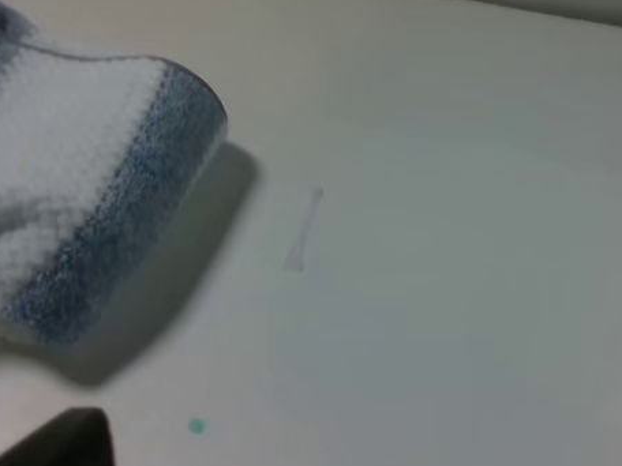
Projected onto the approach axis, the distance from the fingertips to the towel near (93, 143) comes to 314 mm.
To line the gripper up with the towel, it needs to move 161 mm left.
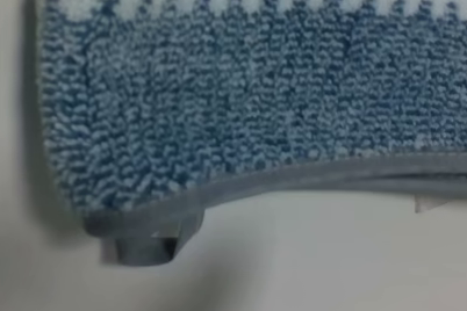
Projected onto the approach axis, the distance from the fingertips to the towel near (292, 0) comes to 60 mm.
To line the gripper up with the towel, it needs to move 17 mm right.
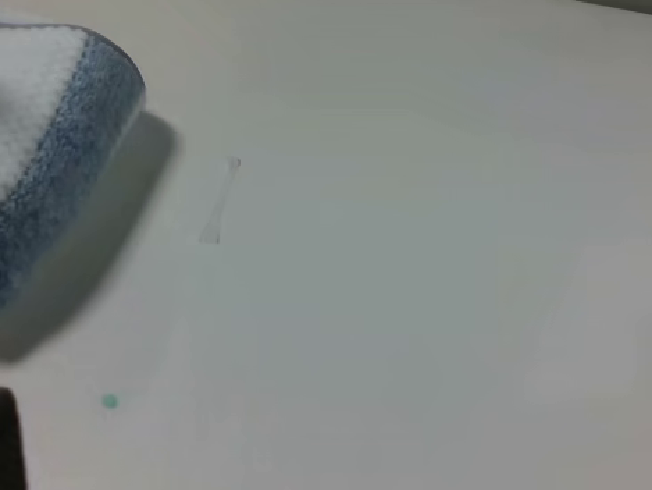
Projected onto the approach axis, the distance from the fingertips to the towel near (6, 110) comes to 314 mm.
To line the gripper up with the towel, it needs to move 158 mm left.
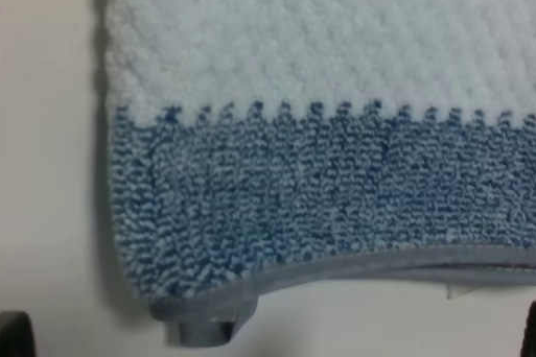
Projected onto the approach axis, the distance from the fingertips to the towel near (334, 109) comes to 60 mm.
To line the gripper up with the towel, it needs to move 17 mm right.
